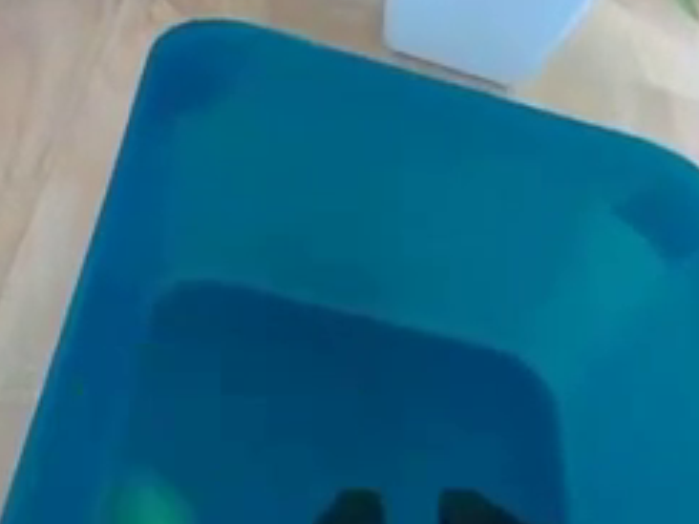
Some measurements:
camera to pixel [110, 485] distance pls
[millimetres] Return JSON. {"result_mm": 187}
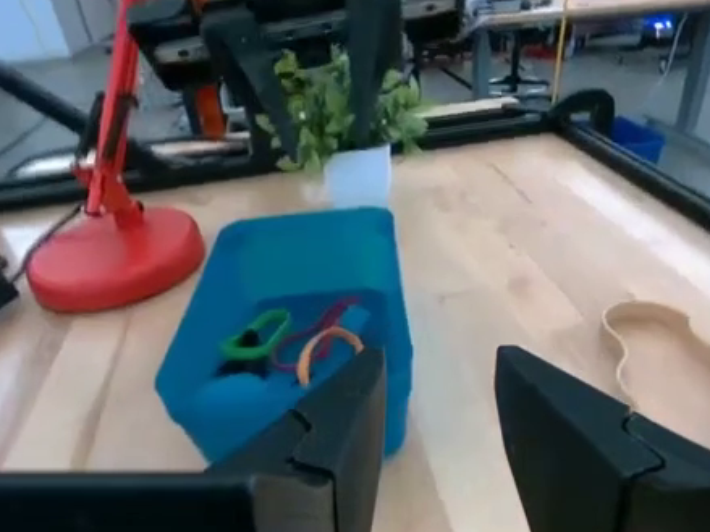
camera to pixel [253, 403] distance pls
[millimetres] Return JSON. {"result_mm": 252}
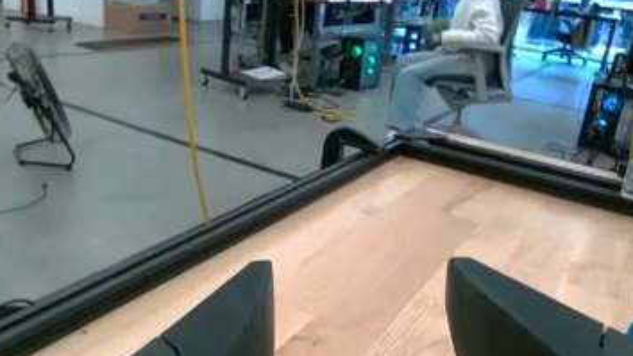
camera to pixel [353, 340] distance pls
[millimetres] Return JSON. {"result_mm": 386}
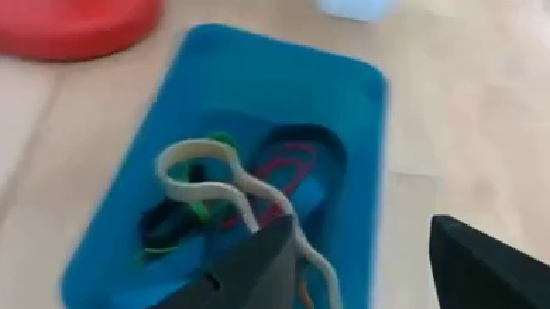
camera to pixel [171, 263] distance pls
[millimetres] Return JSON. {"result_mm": 256}
